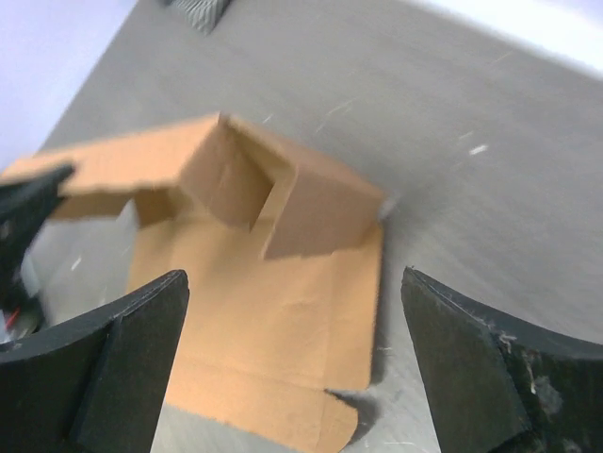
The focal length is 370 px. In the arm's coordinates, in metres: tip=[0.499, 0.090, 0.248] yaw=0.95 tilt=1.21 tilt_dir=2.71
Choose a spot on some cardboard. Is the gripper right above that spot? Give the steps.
Cardboard: pixel (292, 278)
Where the gripper would land: (401, 314)
Error right in the image ≈ -0.119 m
Error up in the image ≈ 0.043 m
Image right, in the arm's axes = (cos(yaw), sin(yaw)) = (cos(0.95), sin(0.95)) = (0.582, 0.813)
Image up, in the arm's axes = (-sin(yaw), cos(yaw)) = (-0.813, 0.582)
Move = error right × image right + error up × image up = -0.119 × (0.582, 0.813) + 0.043 × (-0.813, 0.582) = (-0.104, -0.072) m
New position = tip + move = (0.499, 0.090) + (-0.104, -0.072) = (0.395, 0.018) m
Distance to move = √((-0.104)² + (-0.072)²) = 0.126 m
Lined up (within 0.02 m)? 0.126 ≥ 0.02, so no
